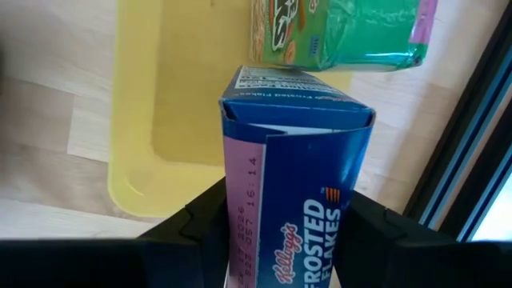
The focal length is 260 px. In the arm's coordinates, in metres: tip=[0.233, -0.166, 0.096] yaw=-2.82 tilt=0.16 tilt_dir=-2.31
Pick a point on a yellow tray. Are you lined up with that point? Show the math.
Yellow tray: at (173, 120)
Spot straight below the gripper: (280, 186)
Offset right in the image ≈ -0.059 m
Offset up in the image ≈ 0.008 m
Image right, in the arm's axes = (cos(yaw), sin(yaw)) = (cos(-2.82), sin(-2.82)) = (-0.949, -0.316)
Image up, in the arm's axes = (-sin(yaw), cos(yaw)) = (0.316, -0.949)
Move = offset right × image right + offset up × image up = -0.059 × (-0.949, -0.316) + 0.008 × (0.316, -0.949) = (0.059, 0.011) m
Goal = tip + move = (0.233, -0.166) + (0.059, 0.011) = (0.292, -0.155) m
Distance to move = √(0.059² + 0.011²) = 0.060 m
Lined up (within 0.02 m)? 0.060 ≥ 0.02, so no
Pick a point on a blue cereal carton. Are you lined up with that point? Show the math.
Blue cereal carton: at (296, 192)
Spot straight below the gripper: (280, 186)
Offset right in the image ≈ -0.005 m (as if seen from straight overhead; perspective puts the point's pixel right of the landing spot)
Offset up in the image ≈ 0.016 m (as if seen from straight overhead; perspective puts the point's pixel below the landing spot)
Image right, in the arm's axes = (cos(yaw), sin(yaw)) = (cos(-2.82), sin(-2.82)) = (-0.949, -0.316)
Image up, in the arm's axes = (-sin(yaw), cos(yaw)) = (0.316, -0.949)
Move = offset right × image right + offset up × image up = -0.005 × (-0.949, -0.316) + 0.016 × (0.316, -0.949) = (0.010, -0.014) m
Goal = tip + move = (0.233, -0.166) + (0.010, -0.014) = (0.243, -0.180) m
Distance to move = √(0.010² + (-0.014)²) = 0.017 m
Lined up (within 0.02 m)? 0.017 < 0.02, so yes
